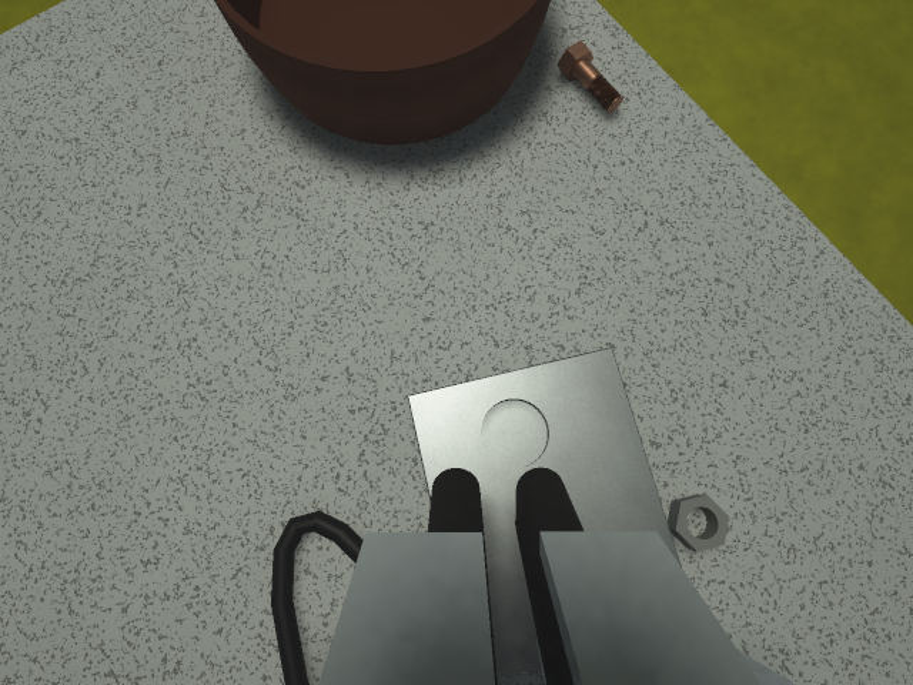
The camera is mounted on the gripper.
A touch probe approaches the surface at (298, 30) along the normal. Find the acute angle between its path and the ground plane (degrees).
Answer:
90 deg
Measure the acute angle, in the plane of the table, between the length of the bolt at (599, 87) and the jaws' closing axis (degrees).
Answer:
54 deg
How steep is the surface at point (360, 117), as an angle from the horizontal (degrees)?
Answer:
81 deg
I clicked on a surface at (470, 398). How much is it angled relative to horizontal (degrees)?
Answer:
0 deg
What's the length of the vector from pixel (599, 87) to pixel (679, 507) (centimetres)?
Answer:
16 centimeters
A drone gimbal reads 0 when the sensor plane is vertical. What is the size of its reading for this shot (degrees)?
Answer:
76 deg
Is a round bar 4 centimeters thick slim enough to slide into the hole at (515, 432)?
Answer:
No
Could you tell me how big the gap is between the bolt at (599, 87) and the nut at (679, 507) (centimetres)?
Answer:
15 centimeters
